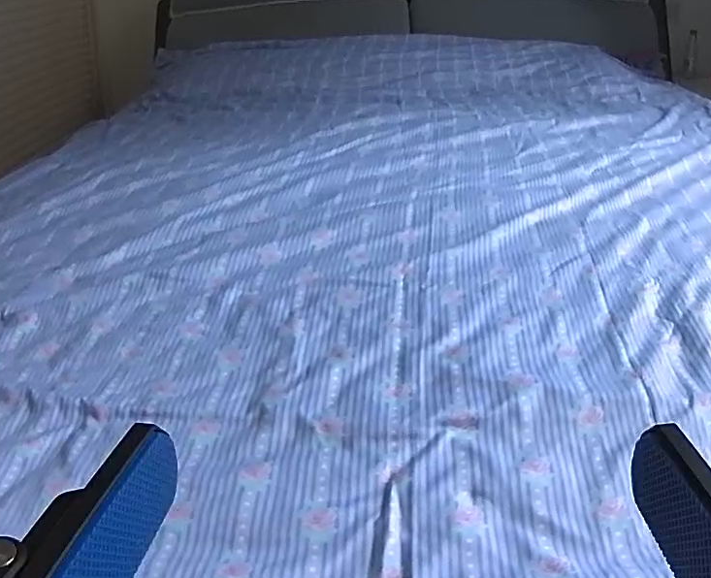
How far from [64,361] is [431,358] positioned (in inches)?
14.07

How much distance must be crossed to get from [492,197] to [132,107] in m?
1.28

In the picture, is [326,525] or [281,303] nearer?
[326,525]

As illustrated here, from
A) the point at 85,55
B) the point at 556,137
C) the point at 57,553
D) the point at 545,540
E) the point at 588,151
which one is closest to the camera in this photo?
the point at 57,553

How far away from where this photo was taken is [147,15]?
7.371 ft

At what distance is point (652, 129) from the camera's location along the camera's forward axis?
3.739 ft

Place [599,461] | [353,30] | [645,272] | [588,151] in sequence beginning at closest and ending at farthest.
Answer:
[599,461], [645,272], [588,151], [353,30]

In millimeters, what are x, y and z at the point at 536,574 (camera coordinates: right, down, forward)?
(110, 181, 333)

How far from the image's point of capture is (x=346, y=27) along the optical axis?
1905 mm

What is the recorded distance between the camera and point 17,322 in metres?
0.60

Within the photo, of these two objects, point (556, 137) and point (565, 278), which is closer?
point (565, 278)

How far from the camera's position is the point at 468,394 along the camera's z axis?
0.48m

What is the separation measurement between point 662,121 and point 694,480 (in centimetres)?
134.6

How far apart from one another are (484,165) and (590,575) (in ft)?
2.28

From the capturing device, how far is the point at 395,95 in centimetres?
139.6

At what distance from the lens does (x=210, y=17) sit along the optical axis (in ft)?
6.45

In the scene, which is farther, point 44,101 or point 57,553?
point 44,101

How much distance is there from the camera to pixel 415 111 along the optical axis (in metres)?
1.20

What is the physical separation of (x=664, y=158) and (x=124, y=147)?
1.08m

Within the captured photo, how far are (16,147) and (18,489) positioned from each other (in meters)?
1.86

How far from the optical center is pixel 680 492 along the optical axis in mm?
87

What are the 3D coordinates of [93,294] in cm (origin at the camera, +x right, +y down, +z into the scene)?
(-30.1, 0.9, 64.0)

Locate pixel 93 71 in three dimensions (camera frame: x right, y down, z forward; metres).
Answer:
(-1.182, -0.944, 2.354)
